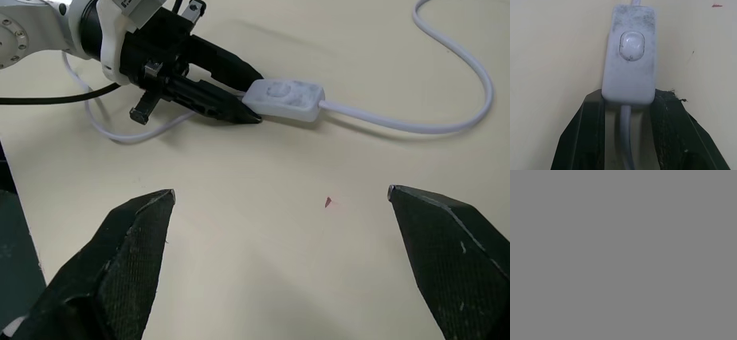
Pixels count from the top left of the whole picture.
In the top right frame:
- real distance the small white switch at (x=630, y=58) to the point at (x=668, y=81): 1.3 inches
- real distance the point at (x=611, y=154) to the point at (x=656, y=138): 0.9 inches
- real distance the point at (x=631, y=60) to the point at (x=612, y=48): 0.4 inches
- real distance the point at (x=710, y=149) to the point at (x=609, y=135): 1.8 inches
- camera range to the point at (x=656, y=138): 3.3 inches
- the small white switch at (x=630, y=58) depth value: 3.3 inches
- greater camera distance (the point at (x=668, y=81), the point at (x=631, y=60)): the point at (x=668, y=81)
